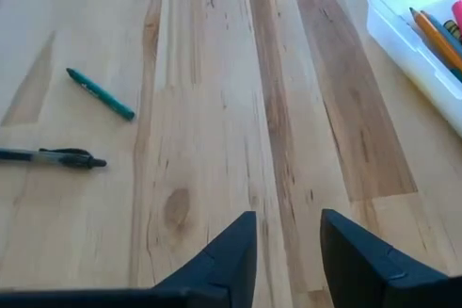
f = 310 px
Which direction, right or left, do you sweep the green pencil at (100, 94) to get it closer to the gripper, as the camera sees it? Right
Looking from the camera, should the label 'the black pen at (27, 154) is on the right of the green pencil at (100, 94)' be rejected? Yes
